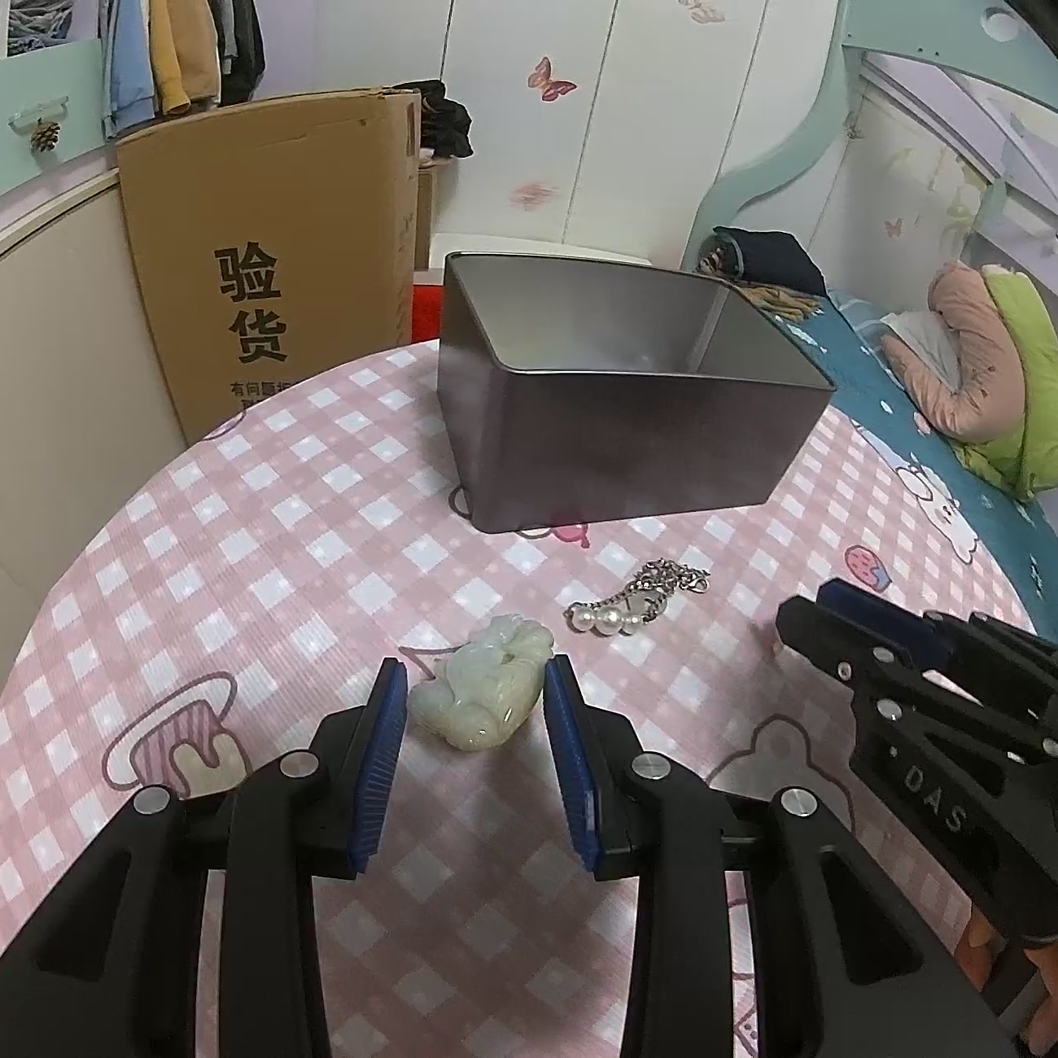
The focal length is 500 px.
> Estimate depth: the pink checked tablecloth near 282,522. (in meters)
Write "absent" for anything that's not in the picture.
about 0.177 m
